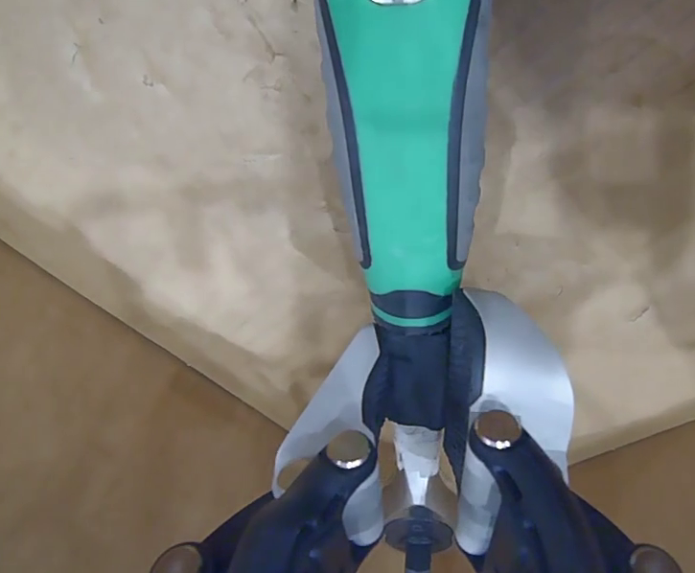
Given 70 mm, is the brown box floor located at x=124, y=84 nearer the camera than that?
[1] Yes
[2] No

2

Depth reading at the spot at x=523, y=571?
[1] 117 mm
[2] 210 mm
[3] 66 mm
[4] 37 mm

3

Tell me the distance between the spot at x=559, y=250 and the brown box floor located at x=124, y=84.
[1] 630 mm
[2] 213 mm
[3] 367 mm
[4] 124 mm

4

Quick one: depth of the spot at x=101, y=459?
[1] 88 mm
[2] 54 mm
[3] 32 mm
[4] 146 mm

4

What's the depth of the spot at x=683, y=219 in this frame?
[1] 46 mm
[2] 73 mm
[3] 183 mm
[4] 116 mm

4

